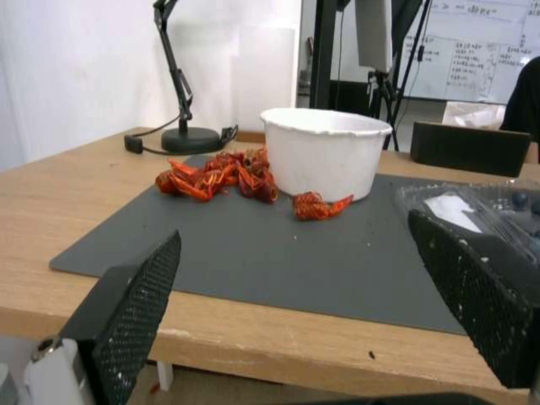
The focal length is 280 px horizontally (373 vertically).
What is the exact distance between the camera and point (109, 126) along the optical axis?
0.861 m

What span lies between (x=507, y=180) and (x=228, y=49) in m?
0.731

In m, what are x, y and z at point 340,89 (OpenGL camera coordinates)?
(0.657, 0.811, -2.527)

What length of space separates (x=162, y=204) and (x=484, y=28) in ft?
9.179

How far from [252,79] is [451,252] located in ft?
2.306

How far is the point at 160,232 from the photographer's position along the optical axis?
1.103 feet

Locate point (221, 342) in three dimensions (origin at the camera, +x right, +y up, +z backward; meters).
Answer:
(-0.036, -0.078, -0.211)

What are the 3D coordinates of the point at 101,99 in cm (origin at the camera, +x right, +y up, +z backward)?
(-51.2, 24.7, -84.0)

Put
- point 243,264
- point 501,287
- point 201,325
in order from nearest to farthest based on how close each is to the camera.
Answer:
point 501,287 → point 201,325 → point 243,264

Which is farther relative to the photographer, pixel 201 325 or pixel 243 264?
pixel 243 264

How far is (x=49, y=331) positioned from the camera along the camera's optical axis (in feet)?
0.741

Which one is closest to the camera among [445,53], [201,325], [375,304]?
[201,325]

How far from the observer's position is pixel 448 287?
0.315 feet

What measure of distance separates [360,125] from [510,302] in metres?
0.499

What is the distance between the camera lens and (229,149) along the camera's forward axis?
70.0 centimetres

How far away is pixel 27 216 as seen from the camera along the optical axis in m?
0.355

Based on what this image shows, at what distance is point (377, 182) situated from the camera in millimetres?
541

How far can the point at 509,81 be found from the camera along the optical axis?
89.01 inches

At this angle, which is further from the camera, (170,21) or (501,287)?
(170,21)

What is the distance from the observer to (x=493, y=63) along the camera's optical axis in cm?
223.4

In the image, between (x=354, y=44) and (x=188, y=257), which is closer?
(x=188, y=257)

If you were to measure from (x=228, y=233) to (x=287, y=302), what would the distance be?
122 millimetres

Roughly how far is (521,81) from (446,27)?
0.875 metres
